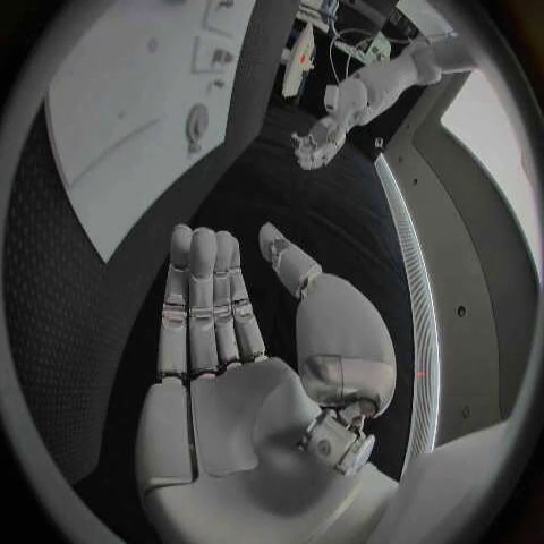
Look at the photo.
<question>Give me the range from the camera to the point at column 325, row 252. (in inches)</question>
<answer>40.2 inches</answer>
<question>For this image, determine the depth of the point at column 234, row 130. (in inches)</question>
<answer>15.6 inches</answer>
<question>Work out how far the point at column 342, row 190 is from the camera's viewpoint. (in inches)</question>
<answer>57.6 inches</answer>
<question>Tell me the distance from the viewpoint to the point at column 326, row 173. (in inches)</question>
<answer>58.7 inches</answer>
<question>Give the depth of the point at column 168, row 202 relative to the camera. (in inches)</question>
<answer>10.0 inches</answer>
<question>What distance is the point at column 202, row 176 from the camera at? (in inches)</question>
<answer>13.6 inches</answer>
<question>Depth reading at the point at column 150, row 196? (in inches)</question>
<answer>7.5 inches</answer>
